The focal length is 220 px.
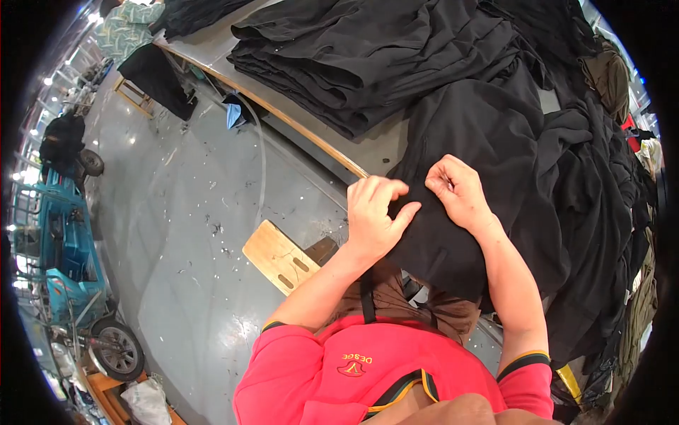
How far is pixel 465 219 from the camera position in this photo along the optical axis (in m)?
0.250

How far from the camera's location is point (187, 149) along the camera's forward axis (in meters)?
1.250

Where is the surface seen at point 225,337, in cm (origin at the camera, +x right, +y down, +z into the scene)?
(-71.8, 72.9, 107.8)

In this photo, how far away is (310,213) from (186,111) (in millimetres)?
1379

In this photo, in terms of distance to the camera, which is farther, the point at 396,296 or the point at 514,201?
the point at 396,296

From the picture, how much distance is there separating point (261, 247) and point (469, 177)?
1.808 feet

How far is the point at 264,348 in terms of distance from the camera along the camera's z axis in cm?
23.8

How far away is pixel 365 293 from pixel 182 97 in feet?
6.280

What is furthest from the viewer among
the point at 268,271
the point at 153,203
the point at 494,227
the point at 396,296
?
the point at 153,203

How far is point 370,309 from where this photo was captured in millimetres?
415

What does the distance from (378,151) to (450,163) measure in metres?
0.117

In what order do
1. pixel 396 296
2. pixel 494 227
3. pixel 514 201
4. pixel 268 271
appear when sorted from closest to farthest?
1. pixel 494 227
2. pixel 514 201
3. pixel 396 296
4. pixel 268 271

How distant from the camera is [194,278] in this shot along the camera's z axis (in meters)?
1.151

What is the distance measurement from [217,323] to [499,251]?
144.3cm

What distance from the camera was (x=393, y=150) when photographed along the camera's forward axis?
1.051ft

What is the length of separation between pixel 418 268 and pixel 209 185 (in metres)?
1.355

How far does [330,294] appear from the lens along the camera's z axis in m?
0.299

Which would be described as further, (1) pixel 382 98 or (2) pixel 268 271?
(2) pixel 268 271

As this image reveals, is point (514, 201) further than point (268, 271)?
No

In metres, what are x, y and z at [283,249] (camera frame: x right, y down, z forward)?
(-0.158, 0.077, 0.593)

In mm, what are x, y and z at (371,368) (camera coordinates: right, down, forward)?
(34, 160, 196)

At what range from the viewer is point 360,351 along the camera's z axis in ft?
0.729

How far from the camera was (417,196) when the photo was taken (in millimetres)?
291
